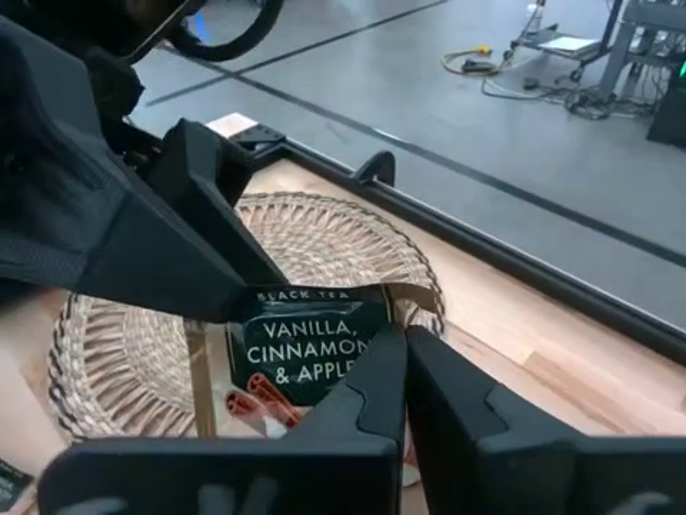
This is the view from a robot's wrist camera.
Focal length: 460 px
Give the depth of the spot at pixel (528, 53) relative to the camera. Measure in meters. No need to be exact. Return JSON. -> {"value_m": 3.3}
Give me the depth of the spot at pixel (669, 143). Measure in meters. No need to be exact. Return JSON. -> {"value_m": 2.3}
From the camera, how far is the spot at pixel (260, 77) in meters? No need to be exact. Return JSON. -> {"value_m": 3.1}
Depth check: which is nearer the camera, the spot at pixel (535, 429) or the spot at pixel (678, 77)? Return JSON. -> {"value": "spot at pixel (535, 429)"}
